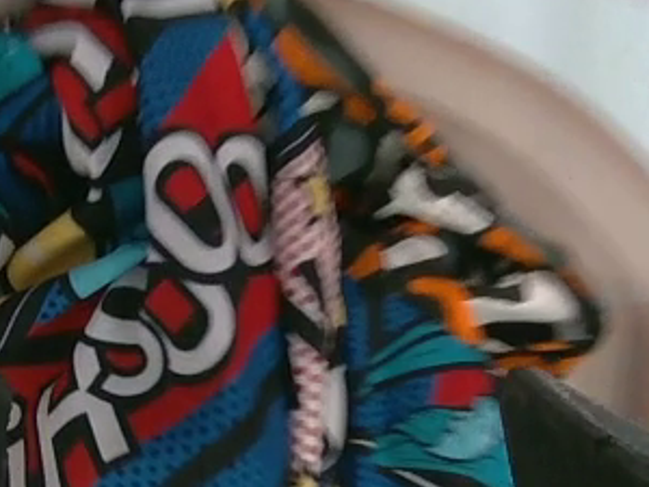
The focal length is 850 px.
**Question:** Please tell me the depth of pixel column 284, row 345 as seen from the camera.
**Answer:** From where the picture was taken, pixel column 284, row 345 is about 0.221 m away.

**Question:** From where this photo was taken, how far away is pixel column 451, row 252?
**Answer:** Looking through the camera, pixel column 451, row 252 is about 0.283 m away.

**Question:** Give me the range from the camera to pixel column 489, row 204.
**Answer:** The photo places pixel column 489, row 204 at a depth of 0.292 m.

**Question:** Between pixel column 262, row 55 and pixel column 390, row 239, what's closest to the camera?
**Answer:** Checking pixel column 262, row 55 against pixel column 390, row 239, the one with less depth is pixel column 262, row 55.

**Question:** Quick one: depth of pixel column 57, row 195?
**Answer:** Pixel column 57, row 195 has a depth from the camera of 0.214 m.

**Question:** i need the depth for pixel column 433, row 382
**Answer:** The depth of pixel column 433, row 382 is 0.248 m.

